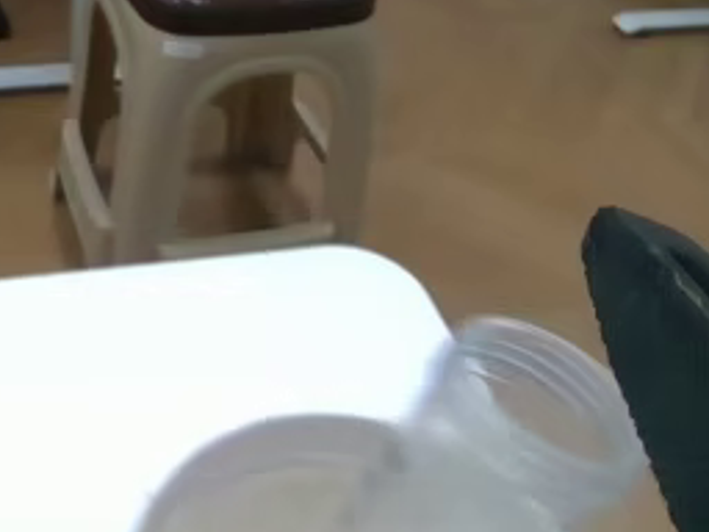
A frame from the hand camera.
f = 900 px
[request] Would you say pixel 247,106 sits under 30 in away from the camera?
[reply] no
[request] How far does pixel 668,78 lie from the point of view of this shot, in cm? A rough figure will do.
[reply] Pixel 668,78 is at a depth of 197 cm.
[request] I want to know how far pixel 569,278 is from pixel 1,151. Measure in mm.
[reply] A string stretched from pixel 569,278 to pixel 1,151 would measure 913 mm.
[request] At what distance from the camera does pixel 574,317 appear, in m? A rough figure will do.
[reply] The estimated depth of pixel 574,317 from the camera is 1.39 m.
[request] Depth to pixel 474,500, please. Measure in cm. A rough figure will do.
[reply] From where the picture was taken, pixel 474,500 is about 16 cm away.
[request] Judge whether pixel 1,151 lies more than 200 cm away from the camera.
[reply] no
